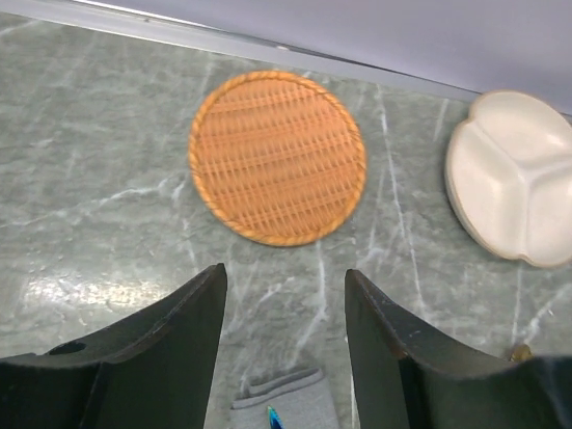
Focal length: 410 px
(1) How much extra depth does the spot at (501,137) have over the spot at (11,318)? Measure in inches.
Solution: The spot at (501,137) is 5.8 inches farther back.
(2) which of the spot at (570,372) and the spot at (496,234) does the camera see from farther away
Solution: Farther: the spot at (496,234)
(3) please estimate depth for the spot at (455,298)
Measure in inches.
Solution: Roughly 17.3 inches.
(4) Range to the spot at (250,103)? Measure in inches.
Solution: Looks like 16.2 inches.
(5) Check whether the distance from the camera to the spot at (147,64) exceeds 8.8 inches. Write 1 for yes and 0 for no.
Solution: 1
